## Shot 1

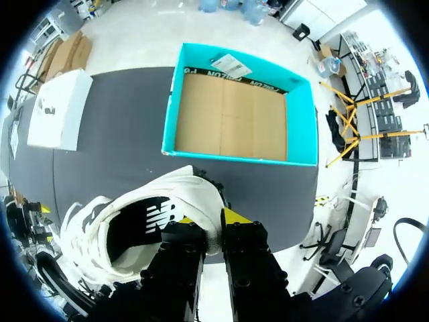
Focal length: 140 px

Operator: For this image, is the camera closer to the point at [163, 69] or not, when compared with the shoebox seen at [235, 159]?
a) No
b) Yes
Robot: a)
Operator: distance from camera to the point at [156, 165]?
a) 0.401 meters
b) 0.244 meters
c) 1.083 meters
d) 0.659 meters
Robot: a)
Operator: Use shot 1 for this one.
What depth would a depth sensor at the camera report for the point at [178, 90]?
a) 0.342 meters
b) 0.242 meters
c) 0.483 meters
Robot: a)
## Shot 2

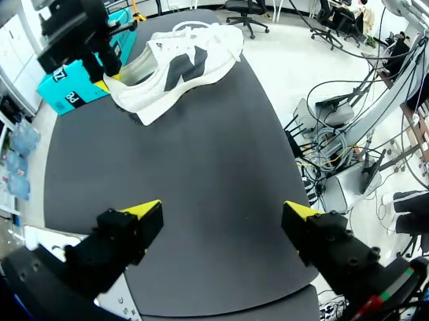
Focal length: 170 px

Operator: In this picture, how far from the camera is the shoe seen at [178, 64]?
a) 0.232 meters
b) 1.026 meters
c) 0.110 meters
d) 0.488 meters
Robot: a)
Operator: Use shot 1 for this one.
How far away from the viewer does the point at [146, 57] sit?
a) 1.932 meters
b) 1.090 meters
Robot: b)
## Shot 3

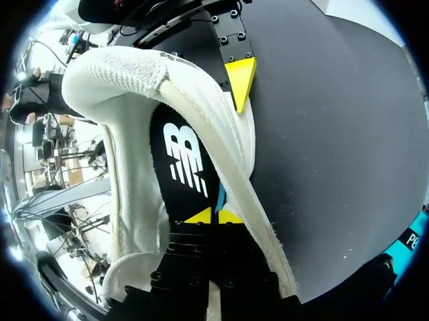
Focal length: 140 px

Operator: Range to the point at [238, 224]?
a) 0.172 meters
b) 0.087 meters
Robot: b)
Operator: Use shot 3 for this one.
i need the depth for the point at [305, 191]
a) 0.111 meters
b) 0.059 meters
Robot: a)
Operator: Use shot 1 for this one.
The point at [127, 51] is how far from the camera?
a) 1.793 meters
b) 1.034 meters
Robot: b)
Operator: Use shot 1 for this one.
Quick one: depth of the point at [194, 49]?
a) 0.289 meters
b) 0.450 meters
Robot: a)
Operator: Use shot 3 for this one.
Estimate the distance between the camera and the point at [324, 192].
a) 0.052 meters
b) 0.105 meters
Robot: b)
